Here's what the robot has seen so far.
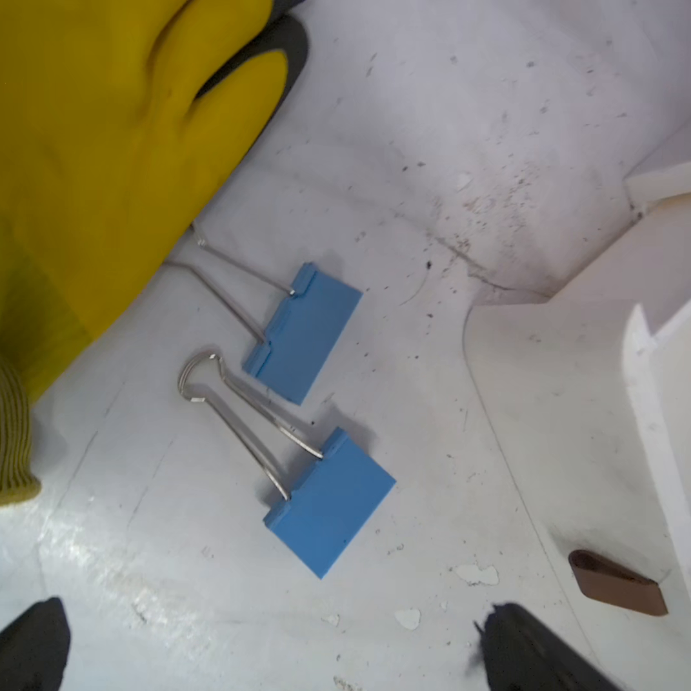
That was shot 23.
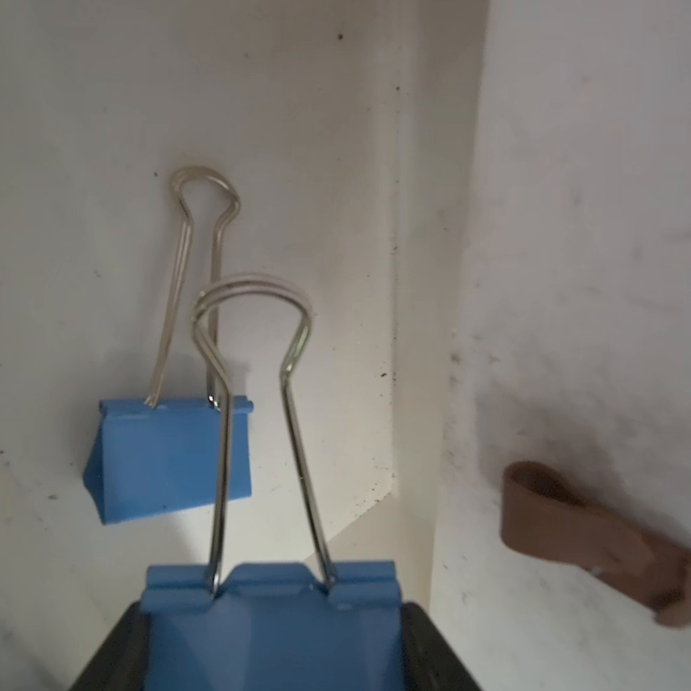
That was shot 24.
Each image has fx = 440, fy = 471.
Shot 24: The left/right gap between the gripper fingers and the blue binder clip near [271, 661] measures 2 millimeters to the left.
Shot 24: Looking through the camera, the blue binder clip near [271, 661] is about 82 millimeters away.
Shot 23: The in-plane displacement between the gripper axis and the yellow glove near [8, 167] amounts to 81 millimeters to the left and 83 millimeters up.
